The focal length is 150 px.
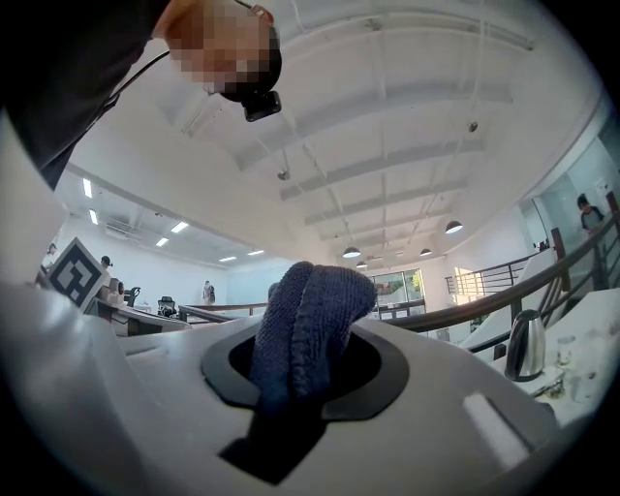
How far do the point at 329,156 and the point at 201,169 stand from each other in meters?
2.320

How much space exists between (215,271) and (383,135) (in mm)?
8901

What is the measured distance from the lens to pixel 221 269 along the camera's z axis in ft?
24.562

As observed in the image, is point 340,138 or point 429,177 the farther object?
point 429,177

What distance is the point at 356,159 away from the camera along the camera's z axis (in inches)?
108.74

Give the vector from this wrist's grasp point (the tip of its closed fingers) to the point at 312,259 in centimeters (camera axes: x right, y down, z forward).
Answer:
(9.4, 46.5, 513.3)

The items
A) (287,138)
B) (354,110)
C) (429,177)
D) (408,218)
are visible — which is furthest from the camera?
(408,218)

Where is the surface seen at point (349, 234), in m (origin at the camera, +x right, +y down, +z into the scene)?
(1.596, -0.398, 5.870)

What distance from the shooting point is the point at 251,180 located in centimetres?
283.8

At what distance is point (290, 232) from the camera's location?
13.488 ft

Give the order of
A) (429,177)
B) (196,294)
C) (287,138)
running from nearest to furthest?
(287,138) < (429,177) < (196,294)

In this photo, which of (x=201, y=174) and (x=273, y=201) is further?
(x=273, y=201)

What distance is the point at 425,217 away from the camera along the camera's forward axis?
173.43 inches

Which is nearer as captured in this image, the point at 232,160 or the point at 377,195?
the point at 232,160

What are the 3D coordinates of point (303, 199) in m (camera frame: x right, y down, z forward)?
(-0.175, -1.268, 3.984)

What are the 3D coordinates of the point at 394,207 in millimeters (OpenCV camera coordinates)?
(2738, -1193, 4308)

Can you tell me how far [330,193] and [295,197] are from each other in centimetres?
94.3

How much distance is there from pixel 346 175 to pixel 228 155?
7.974 feet

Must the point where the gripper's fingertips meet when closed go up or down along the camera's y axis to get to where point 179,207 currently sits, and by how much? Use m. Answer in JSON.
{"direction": "up", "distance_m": 0.526}

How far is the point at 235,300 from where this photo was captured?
6777mm

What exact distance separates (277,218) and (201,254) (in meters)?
5.424

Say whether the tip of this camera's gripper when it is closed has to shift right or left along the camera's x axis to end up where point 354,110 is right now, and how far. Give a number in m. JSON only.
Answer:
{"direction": "right", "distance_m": 0.658}

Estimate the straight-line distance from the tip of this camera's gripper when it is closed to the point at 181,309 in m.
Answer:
2.100

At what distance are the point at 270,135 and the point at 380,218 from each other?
4367 millimetres

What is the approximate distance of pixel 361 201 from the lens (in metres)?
4.218

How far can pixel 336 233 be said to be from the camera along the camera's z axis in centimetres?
589.3

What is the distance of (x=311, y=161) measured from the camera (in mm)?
2736
